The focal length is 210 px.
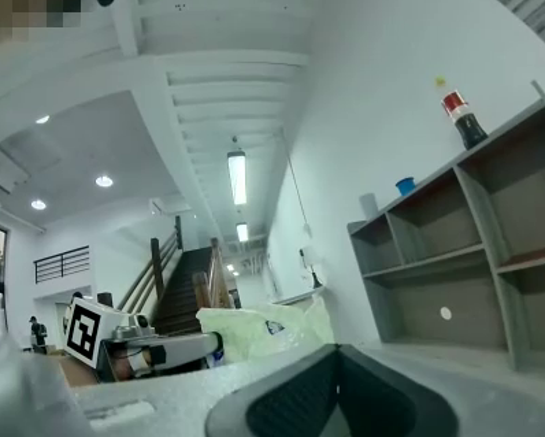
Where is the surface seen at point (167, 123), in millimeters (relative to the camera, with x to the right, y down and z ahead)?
(-986, -853, 1868)

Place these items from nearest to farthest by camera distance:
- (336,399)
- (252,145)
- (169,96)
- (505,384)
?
1. (336,399)
2. (505,384)
3. (169,96)
4. (252,145)

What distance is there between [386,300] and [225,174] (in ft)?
9.226

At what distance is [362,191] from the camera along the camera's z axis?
1008mm

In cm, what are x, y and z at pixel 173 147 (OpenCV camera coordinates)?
(-104.4, -72.8, 215.7)

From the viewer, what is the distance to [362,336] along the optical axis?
1171 millimetres

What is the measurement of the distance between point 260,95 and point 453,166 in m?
2.073

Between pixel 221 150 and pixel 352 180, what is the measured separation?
6.610 feet

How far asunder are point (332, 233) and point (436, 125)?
104.4 centimetres

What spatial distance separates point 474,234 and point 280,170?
2.492 meters

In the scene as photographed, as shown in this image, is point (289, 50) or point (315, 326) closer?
point (315, 326)

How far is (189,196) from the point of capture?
121.97 inches

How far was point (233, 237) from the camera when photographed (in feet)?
16.604

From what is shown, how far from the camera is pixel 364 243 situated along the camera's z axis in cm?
92.2

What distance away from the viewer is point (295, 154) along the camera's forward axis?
207.7cm

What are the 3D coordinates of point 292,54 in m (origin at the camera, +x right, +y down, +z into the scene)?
(0.071, -1.268, 1.419)

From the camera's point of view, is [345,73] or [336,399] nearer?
[336,399]

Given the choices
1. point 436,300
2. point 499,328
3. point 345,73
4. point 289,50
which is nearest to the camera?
point 499,328

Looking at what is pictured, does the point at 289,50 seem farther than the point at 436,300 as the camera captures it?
Yes

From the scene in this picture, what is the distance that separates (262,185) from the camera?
3538 mm

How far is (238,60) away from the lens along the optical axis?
1448mm

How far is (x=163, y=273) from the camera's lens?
15.667ft

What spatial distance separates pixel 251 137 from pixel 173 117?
3.032ft
